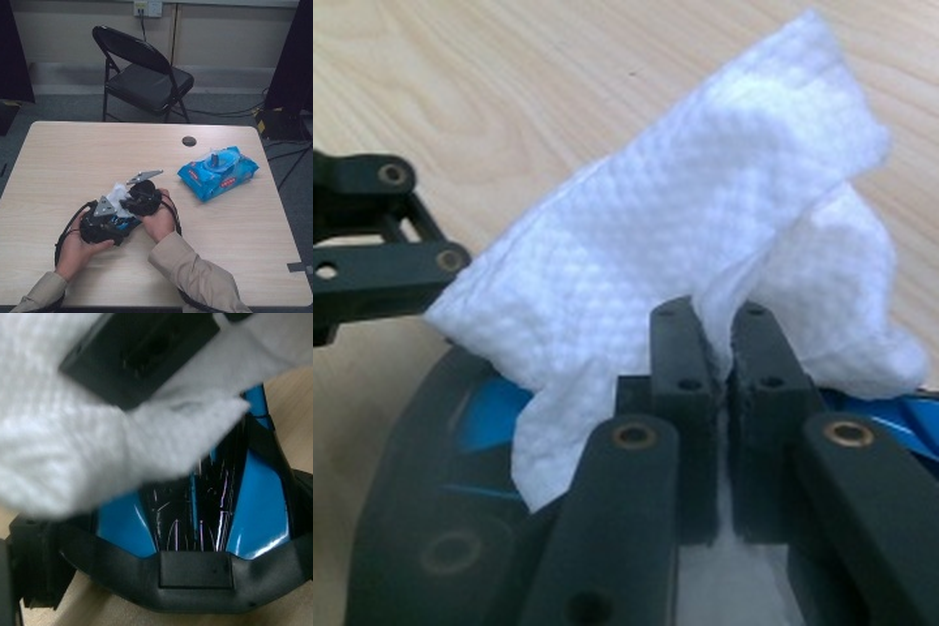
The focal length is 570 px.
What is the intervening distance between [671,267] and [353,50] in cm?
23.4

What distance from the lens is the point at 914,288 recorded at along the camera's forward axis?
0.144 m

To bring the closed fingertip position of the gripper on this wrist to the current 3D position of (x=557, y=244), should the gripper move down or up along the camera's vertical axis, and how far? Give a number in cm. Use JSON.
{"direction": "up", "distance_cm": 1.9}

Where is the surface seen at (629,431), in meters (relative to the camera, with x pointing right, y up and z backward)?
(0.001, -0.014, -0.068)

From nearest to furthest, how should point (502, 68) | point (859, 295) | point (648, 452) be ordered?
point (648, 452) → point (859, 295) → point (502, 68)

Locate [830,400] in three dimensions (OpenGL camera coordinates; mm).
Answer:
(35, -15, -95)

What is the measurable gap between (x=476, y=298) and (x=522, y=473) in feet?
0.100

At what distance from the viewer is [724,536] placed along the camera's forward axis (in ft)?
0.258

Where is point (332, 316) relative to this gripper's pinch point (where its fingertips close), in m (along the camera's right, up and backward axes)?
(-0.073, 0.006, -0.004)

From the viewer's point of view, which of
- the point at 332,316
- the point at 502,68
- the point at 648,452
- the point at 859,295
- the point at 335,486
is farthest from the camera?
the point at 502,68

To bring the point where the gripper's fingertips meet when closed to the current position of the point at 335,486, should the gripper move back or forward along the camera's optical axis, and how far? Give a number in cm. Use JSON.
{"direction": "forward", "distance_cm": 4.3}

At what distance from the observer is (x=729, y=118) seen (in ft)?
0.305

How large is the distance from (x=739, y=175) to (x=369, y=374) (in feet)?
0.417

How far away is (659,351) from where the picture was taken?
0.083m

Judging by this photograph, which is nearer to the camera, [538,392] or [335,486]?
[538,392]

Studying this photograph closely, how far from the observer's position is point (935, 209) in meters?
0.154

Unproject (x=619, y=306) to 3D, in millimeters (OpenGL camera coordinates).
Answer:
(-1, 1, -98)

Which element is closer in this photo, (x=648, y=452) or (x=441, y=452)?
(x=648, y=452)

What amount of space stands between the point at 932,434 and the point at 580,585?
7.8cm

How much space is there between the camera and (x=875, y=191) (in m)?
0.161

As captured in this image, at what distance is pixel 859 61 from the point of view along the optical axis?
0.188m

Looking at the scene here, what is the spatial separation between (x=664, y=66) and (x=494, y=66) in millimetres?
71

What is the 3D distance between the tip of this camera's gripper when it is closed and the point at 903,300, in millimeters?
66

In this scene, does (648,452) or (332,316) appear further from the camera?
(332,316)

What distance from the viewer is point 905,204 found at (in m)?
0.157

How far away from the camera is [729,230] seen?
9.5 cm

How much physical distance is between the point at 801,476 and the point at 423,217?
9.9 centimetres
